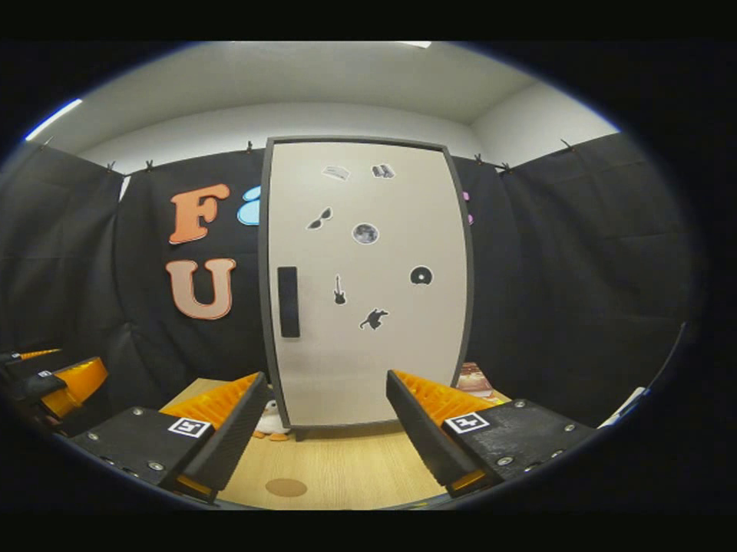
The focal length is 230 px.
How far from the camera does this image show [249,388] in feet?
0.345

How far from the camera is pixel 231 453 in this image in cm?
5.3

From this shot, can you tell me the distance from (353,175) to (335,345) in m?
0.360

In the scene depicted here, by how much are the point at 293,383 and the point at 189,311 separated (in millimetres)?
680

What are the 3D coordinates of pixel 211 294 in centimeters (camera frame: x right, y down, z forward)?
(-60.1, 7.4, 74.8)

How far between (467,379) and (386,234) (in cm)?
61.0

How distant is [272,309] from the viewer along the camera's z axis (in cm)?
37.5

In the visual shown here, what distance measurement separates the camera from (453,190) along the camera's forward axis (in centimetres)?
43.9

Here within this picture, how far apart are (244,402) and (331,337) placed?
0.316 m

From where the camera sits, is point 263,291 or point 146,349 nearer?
point 263,291

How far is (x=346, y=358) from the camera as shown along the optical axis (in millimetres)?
406

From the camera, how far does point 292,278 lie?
14.72 inches

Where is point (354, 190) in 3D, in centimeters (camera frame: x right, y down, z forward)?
(-1.9, -18.0, 40.2)

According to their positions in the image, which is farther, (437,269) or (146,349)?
(146,349)

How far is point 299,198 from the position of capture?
383mm

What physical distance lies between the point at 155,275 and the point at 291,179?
812 millimetres

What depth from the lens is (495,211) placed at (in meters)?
1.058

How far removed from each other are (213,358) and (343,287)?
0.800 metres

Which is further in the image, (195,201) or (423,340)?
(195,201)

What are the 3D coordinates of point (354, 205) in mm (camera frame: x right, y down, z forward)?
(-21, -144, 402)

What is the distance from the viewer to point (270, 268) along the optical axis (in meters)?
0.375
